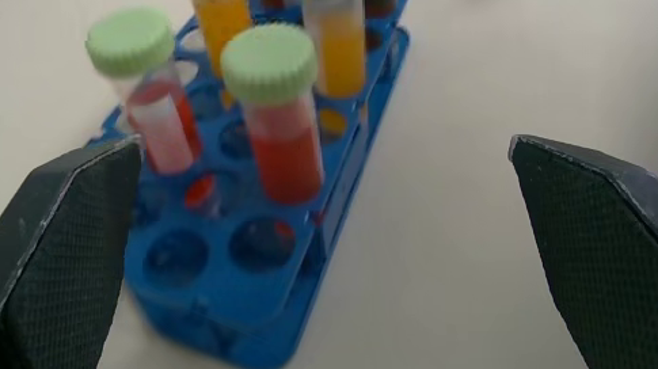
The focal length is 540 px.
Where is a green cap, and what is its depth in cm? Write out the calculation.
Location: (269, 61)
Edge pixels: (222, 72), (315, 57)
Size in pixels = sqrt((315 - 222)**2 + (72 - 57)**2) = 94 px
Real size ~ 3.3 cm
Distance from the camera = focal length * real size / size in pixels = 540 * 3.3 / 94 = 19.0 cm
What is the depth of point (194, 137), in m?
0.252
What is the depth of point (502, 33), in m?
0.358
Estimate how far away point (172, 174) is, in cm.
24.9
